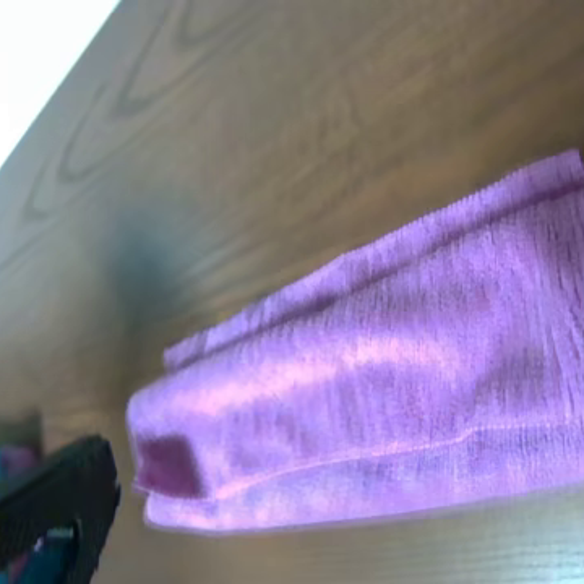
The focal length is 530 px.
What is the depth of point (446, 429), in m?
0.204
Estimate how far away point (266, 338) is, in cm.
26.2
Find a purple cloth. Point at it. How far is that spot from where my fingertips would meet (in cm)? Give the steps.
Where the fingertips would meet: at (365, 483), depth ≈ 9.5 cm
Purple cloth: at (463, 370), depth ≈ 19.9 cm
Forward = object depth − fingertip depth = 19.9 − 9.5 = 10.4 cm
Right of the fingertips ≈ 3.7 cm
Down from the fingertips ≈ -0.4 cm
Straight-line distance = √(forward² + right² + down²) = √(10.4² + 3.7² + (-0.4)²) = 11.0 cm
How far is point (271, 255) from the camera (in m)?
0.296
